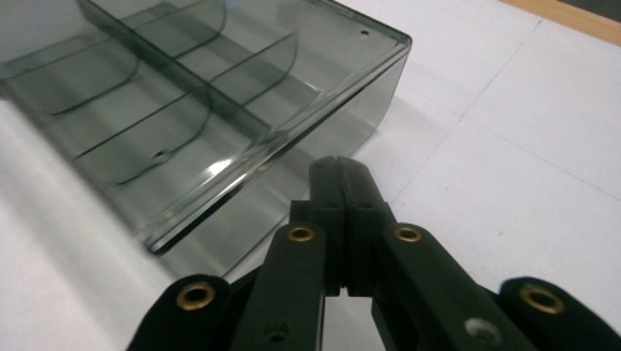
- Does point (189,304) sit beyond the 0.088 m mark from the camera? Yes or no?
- no
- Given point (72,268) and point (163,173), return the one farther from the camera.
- point (163,173)
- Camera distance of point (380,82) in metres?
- 0.122 m
